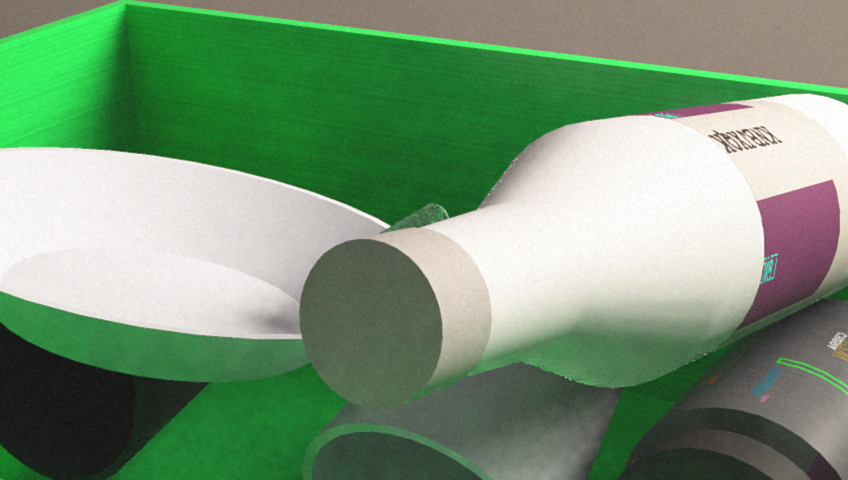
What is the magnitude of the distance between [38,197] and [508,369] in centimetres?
15.8

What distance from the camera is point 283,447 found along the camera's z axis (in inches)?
20.87

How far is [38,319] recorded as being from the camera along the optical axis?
0.381m

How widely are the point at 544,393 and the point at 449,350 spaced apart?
0.485 ft

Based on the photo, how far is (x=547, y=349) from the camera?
1.036 feet

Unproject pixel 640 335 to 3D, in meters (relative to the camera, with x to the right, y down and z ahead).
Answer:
(0.045, 0.020, 0.332)

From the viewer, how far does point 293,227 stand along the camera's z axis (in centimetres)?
49.6

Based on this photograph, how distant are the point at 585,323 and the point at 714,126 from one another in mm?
80

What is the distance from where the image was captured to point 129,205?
1.624 ft

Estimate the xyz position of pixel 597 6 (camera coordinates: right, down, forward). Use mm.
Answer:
(350, -472, 3226)

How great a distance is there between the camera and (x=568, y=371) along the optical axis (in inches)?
13.35

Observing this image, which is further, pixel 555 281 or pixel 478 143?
pixel 478 143

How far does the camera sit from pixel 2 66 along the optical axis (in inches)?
22.56

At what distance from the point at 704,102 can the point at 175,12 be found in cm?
21.6

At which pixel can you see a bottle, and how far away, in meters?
(597, 255), 0.317 meters

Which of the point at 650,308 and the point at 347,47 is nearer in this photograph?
the point at 650,308

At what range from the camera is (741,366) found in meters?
0.430

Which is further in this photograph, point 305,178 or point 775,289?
point 305,178
